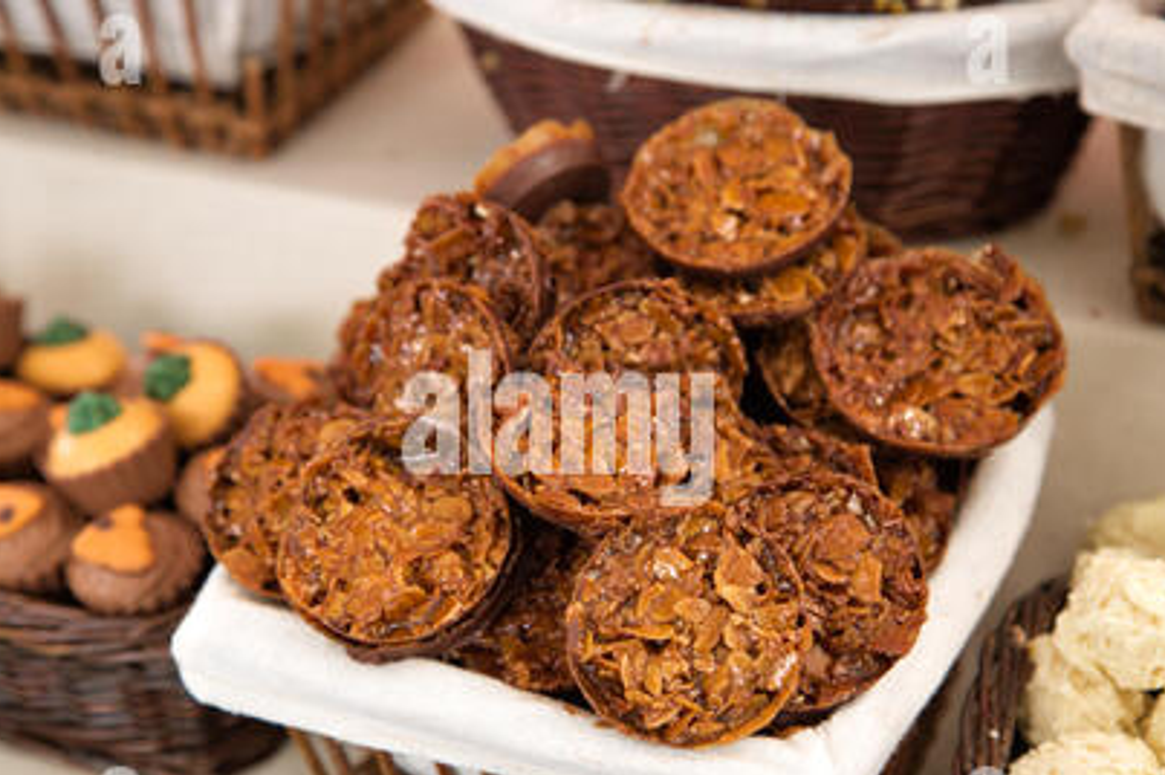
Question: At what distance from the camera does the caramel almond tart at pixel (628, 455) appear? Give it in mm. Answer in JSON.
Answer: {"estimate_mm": 481}

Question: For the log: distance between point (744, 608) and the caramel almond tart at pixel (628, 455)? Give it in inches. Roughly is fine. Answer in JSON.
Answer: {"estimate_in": 2}

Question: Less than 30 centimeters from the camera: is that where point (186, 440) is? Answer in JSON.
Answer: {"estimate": false}

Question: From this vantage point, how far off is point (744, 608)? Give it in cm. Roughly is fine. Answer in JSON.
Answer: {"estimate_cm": 47}

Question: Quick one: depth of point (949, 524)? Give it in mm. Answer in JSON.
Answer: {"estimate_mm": 524}

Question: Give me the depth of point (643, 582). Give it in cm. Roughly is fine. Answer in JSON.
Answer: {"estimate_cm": 47}

